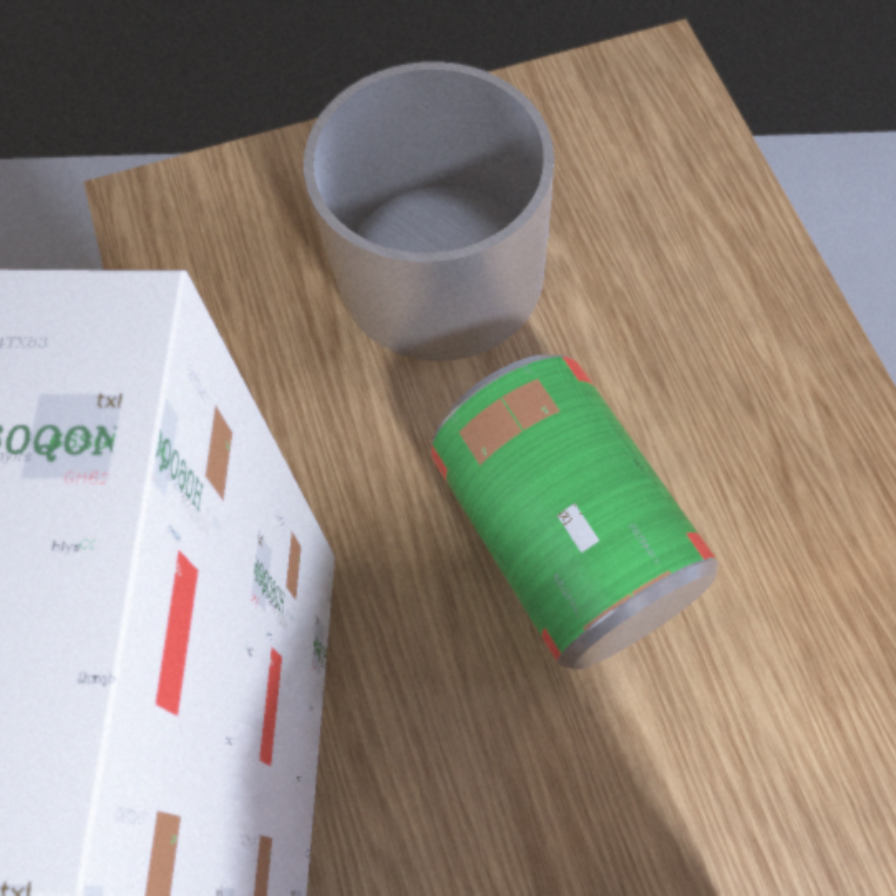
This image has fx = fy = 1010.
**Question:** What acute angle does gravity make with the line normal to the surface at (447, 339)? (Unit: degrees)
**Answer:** 88 degrees

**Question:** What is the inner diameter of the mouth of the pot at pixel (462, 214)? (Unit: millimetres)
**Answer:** 97 millimetres

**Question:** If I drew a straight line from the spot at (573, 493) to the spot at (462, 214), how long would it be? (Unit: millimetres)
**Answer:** 195 millimetres

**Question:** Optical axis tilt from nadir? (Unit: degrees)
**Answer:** 24 degrees

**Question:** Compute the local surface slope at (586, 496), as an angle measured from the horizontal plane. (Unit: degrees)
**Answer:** 2 degrees

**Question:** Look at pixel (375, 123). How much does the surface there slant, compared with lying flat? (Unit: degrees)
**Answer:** 89 degrees

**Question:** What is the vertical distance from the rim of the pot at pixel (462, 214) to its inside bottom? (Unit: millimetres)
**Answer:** 79 millimetres

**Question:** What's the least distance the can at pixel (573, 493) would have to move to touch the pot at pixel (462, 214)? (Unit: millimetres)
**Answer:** 43 millimetres

